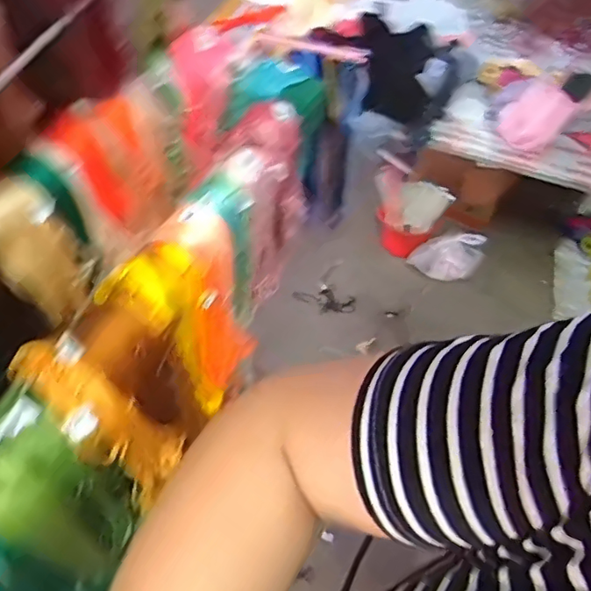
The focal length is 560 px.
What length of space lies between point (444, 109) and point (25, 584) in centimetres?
139.0

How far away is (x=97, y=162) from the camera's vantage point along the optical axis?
2.053 ft

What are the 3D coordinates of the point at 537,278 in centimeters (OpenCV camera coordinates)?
(82.1, -5.9, 190.8)

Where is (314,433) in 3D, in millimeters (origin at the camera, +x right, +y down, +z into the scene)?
(10, 74, 305)

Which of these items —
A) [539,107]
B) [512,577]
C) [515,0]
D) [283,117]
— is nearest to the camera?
[512,577]

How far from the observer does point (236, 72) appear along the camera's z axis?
69.6 centimetres

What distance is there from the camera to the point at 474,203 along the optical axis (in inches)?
76.05

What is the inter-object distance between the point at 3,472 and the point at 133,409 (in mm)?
112

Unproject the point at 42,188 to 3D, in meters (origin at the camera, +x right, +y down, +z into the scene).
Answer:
(-0.255, -0.107, 0.563)

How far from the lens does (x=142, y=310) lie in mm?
517

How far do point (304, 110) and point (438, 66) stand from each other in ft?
2.951

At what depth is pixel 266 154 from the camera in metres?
0.633

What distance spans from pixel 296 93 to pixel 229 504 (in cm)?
56.0

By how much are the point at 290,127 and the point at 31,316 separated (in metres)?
0.361

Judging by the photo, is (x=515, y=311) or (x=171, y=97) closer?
(x=171, y=97)

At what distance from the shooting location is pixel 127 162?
2.173 ft

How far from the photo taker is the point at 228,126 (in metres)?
0.731

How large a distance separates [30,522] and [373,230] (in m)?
1.383

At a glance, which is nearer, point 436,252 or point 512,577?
point 512,577

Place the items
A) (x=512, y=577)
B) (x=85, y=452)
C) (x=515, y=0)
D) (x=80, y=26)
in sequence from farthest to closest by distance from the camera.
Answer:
(x=515, y=0)
(x=80, y=26)
(x=85, y=452)
(x=512, y=577)

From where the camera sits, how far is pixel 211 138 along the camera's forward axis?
72.8 cm

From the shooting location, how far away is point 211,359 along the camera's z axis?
635 millimetres

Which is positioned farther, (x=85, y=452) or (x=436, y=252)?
(x=436, y=252)
